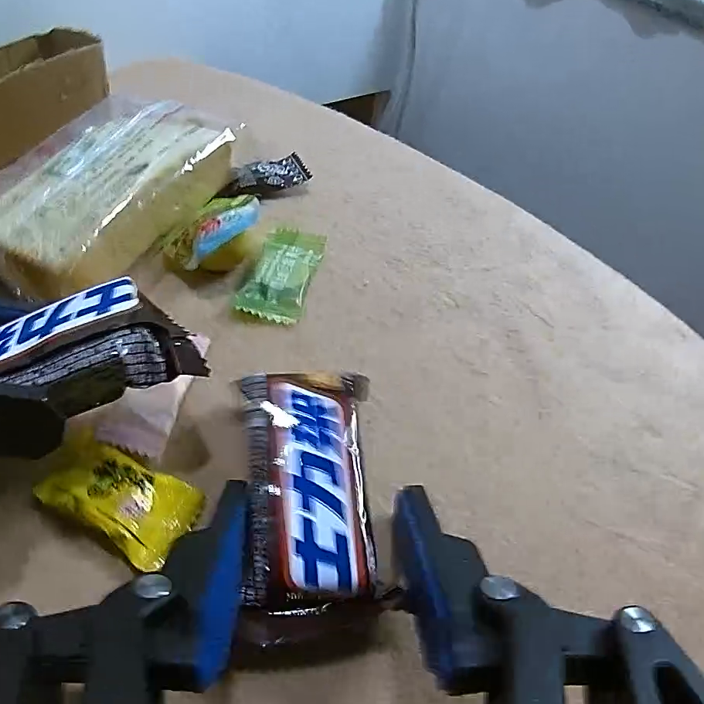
Q1. If the camera may only move in a straight line, which of the green candy packet at [275, 290] or the yellow wrapper is the longer trip to bump?
A1. The green candy packet.

Q2. After a top-bottom mirror of this image, would the yellow wrapper sit in the right or left half?
A2. Left.

Q3. Which statement about distance from the camera is true: the green candy packet at [275, 290] is nearer or the yellow wrapper is nearer?
A3. The yellow wrapper is nearer.

Q4. If one sentence says the yellow wrapper is not left of centre and another says the yellow wrapper is not right of centre, which sentence is wrong, the first or the second?
A4. The first.

Q5. Which is nearer to bumping into the top border of the picture: the yellow wrapper or the green candy packet at [275, 290]?
A5. The green candy packet.

